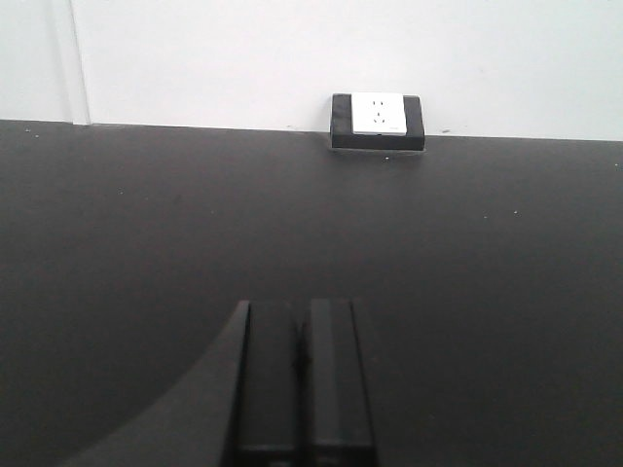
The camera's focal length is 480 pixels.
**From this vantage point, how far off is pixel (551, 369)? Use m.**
Somewhere near 0.348 meters.

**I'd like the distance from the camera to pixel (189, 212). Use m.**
Around 0.550 meters.

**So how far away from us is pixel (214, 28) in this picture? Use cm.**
Its depth is about 77.1 centimeters.

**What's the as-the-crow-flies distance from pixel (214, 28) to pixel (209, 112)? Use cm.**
About 13.8 centimeters, straight-line.

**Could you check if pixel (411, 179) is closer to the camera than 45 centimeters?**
no

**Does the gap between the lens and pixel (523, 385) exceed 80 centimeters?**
no

